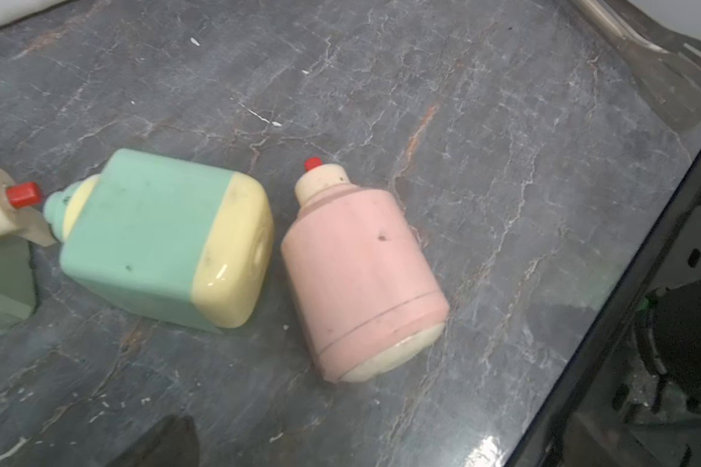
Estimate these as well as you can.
[request] What is the projected distance from the fingertips to the cream-bottomed pink sharpener along the approach direction?
[reply] approx. 2.3 in
